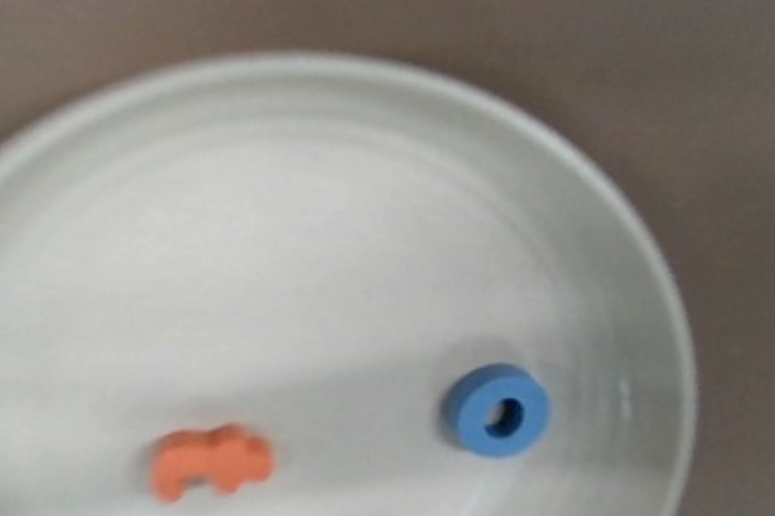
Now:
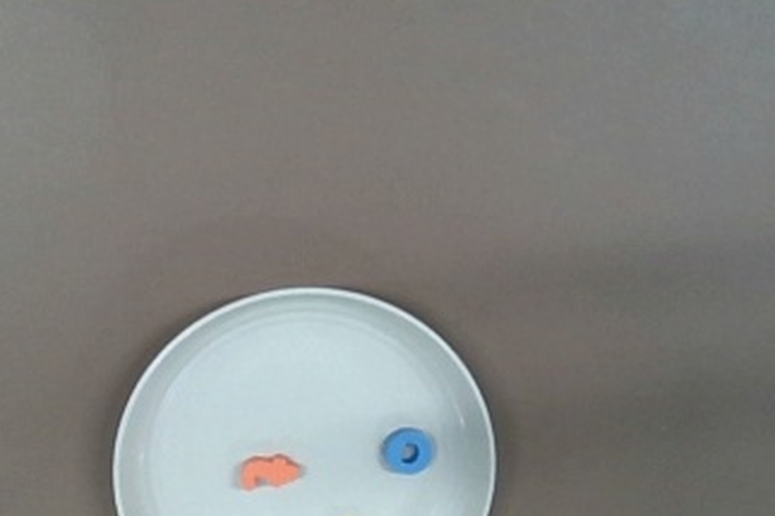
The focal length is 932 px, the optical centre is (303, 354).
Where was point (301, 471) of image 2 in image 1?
[275, 458]
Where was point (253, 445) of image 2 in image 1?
[173, 410]
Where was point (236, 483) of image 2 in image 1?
[143, 488]
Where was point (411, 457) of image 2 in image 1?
[506, 423]
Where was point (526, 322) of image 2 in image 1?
[770, 131]
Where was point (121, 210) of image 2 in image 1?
out of view
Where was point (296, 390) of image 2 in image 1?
[261, 294]
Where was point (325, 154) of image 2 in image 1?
out of view
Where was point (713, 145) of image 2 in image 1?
out of view
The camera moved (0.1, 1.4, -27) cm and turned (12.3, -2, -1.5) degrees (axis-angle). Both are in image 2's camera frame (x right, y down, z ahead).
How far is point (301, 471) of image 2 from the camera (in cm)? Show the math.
Same point in image 1: (275, 458)
Lens distortion: small
With the camera's turn undone = (275, 458) rotated by (-12.3, 2, 1.5) degrees = (302, 668)
Shift in y = 668 − 471 = 197 px
Pixels from centre = 668 − 354 = 314 px
Depth = (focal length × move down − pixels from centre × move ahead) ÷ shift = (932 × 1.4 − 314 × (-27)) ÷ 197 = (1304.8 − (-8478)) ÷ 197 = 9782.8 ÷ 197 = 49.7 cm
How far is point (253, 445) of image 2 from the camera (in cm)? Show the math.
Same point in image 1: (173, 410)
Lens distortion: small
With the camera's turn undone = (173, 410) rotated by (-12.3, 2, 1.5) degrees = (198, 613)
Shift in y = 613 − 445 = 168 px
Pixels from centre = 613 − 354 = 259 px
Depth = (focal length × move down − pixels from centre × move ahead) ÷ shift = (932 × 1.4 − 259 × (-27)) ÷ 168 = (1304.8 − (-6993)) ÷ 168 = 8297.8 ÷ 168 = 49.4 cm
